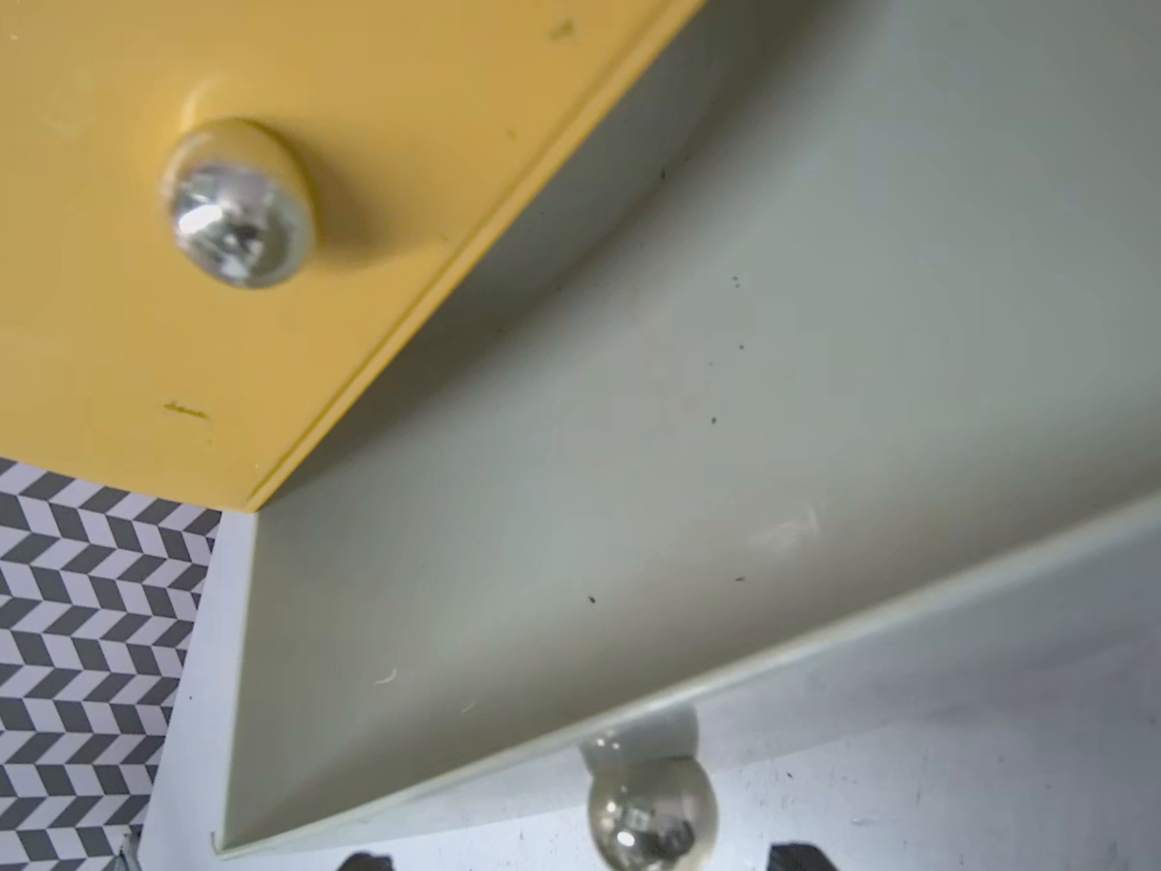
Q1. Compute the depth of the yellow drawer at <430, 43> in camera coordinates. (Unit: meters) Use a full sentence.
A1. Relative to the camera, the yellow drawer at <430, 43> sits at a depth of 0.077 meters.

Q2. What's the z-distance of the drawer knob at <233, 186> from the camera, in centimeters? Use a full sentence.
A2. Seen from the camera, the drawer knob at <233, 186> lies at a depth of 7.9 centimeters.

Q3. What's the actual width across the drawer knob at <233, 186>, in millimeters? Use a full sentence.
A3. The estimated width of the drawer knob at <233, 186> is 18 millimeters.

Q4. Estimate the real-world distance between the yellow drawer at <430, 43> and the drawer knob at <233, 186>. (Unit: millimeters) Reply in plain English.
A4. Straight-line distance, the yellow drawer at <430, 43> to the drawer knob at <233, 186>: 29 millimeters.

